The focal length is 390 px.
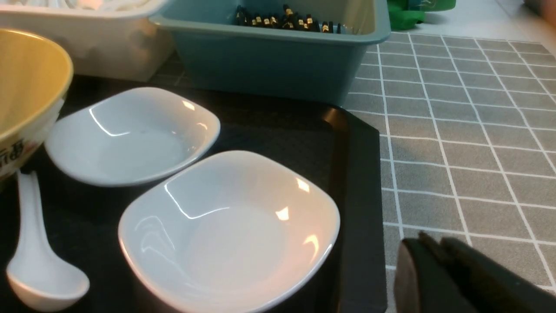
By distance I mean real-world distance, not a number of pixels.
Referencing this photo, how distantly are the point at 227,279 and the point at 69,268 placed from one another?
0.10 meters

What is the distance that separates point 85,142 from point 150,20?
0.442 ft

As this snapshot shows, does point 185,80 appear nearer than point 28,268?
No

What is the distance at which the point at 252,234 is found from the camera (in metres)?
0.27

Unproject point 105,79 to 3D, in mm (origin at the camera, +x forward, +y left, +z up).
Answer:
(438, 199, 93)

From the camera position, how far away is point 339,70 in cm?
37.6

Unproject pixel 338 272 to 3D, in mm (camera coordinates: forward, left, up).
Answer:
(227, -30, -63)

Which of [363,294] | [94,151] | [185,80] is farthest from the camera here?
[185,80]

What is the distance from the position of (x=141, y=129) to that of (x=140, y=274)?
7.60 inches

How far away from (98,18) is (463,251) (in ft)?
1.40

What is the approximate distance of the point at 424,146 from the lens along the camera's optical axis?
372 millimetres

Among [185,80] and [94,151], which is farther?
[185,80]

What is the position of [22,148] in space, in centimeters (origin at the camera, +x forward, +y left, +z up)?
(26.3, 17.5, 1.0)

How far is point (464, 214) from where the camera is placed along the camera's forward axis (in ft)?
0.99

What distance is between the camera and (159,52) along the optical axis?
0.49 m

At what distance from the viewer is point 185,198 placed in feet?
0.91

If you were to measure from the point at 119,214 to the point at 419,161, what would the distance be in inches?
9.99

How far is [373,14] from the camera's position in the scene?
0.40 metres

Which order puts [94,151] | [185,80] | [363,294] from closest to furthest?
[363,294], [94,151], [185,80]

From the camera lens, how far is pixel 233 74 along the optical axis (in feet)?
1.32

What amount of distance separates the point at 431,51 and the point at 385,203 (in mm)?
332

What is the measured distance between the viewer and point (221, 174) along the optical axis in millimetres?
289
